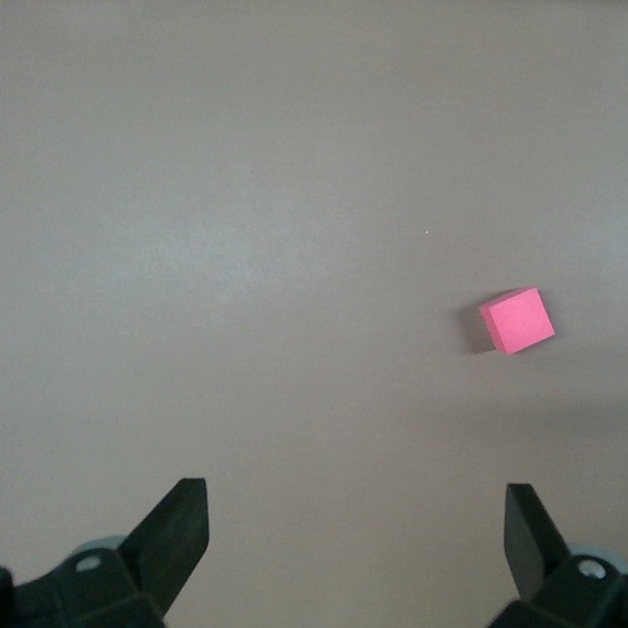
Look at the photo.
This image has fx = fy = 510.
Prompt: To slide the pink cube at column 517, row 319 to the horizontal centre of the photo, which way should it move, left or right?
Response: Left

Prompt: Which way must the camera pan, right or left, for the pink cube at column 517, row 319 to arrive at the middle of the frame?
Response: Right

